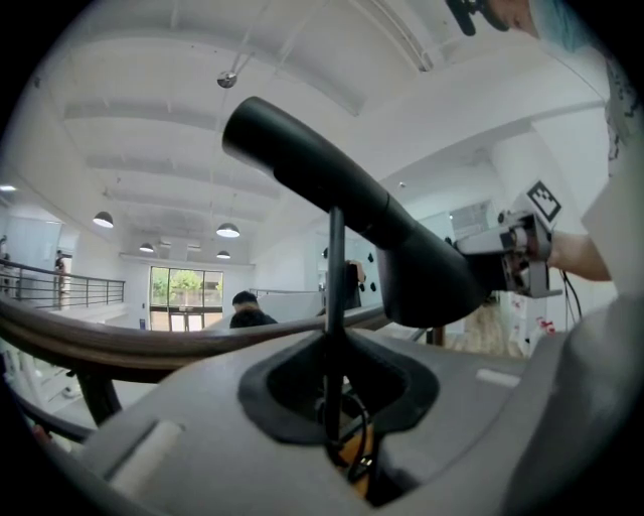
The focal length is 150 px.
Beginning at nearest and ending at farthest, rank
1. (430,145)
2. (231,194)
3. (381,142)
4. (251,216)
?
(430,145) → (381,142) → (231,194) → (251,216)

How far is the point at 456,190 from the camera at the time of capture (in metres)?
2.438

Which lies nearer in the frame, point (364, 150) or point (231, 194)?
point (364, 150)

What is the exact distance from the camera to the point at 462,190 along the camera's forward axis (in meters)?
2.346

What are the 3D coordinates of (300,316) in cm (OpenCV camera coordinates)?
(-37.5, 81.6, 189.1)

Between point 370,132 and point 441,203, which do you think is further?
point 441,203

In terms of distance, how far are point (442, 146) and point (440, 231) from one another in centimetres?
222.0

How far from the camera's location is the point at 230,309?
5.936 meters

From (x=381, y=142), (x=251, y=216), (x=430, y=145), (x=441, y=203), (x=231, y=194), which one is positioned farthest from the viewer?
(x=251, y=216)

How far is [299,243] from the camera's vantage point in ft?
11.361

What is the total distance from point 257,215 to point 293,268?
272.2cm

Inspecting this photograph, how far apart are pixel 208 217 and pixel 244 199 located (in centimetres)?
170.4

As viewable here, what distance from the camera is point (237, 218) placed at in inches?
187.21

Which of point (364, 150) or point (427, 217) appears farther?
point (427, 217)

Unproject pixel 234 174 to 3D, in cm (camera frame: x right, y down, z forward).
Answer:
(-231.3, -196.7, 314.5)

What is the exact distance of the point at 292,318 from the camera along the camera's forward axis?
1.810 meters

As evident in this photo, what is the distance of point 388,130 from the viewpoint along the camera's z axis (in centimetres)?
143.4

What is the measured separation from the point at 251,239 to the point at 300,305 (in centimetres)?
570.4

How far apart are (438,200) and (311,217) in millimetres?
2677

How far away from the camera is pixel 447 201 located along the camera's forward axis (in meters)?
2.591

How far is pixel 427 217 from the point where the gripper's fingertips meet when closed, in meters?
3.644

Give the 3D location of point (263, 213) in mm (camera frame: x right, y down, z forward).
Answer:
(-2245, -1420, 4854)

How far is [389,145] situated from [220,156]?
331.5 centimetres

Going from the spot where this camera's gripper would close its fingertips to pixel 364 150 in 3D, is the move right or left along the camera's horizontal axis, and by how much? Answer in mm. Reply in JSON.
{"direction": "right", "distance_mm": 452}

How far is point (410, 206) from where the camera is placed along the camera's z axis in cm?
320.5

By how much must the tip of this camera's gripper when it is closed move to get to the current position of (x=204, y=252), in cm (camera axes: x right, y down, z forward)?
(-533.9, -15.1, 536.3)

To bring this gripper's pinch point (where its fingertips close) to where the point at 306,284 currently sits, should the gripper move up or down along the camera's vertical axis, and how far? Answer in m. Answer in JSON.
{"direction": "down", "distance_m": 0.582}
